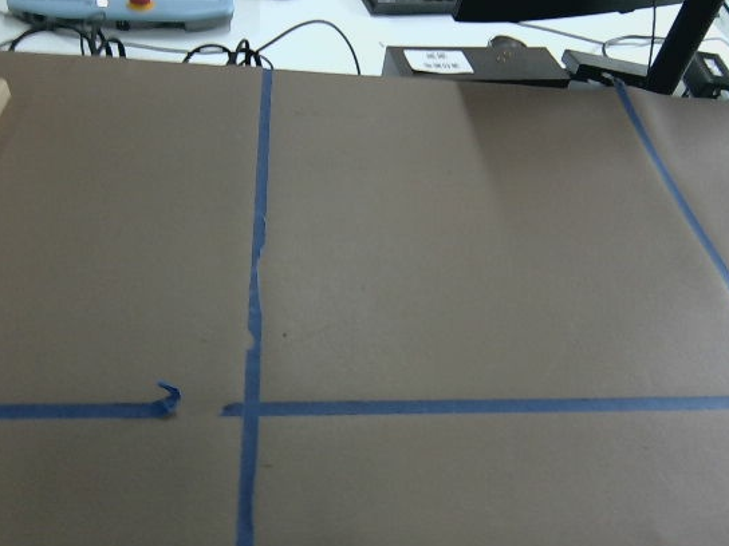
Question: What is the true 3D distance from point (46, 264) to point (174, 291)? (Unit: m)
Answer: 0.095

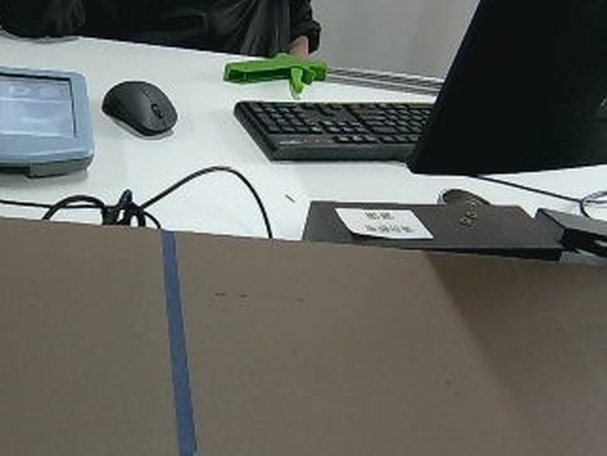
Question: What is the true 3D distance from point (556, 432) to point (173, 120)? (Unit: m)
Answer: 0.621

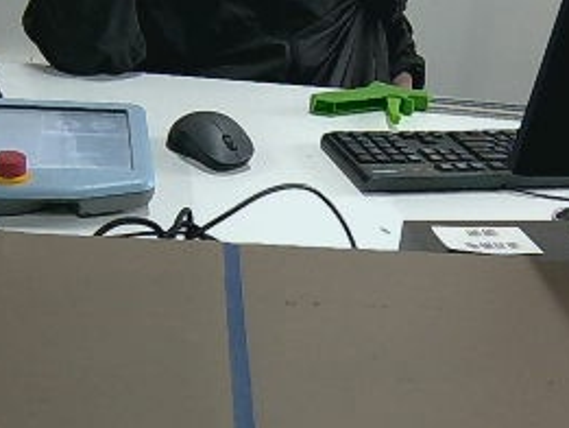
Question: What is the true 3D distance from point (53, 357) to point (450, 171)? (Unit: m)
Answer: 0.634

